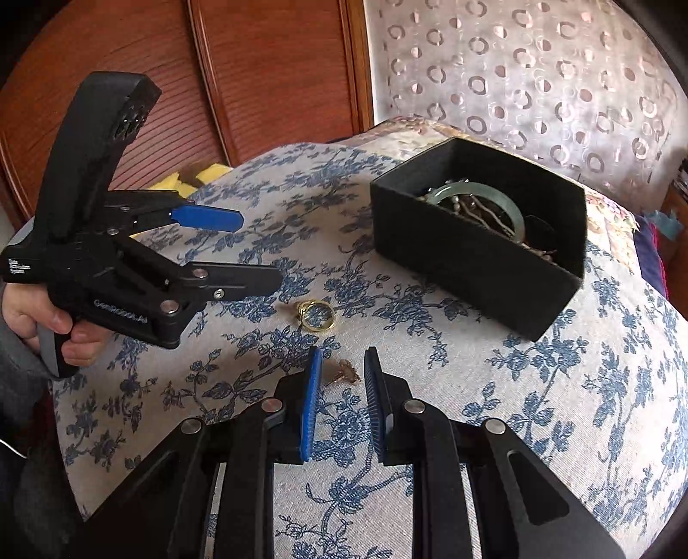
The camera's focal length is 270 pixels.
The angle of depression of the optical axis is 48°.
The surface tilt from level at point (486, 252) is 90°.
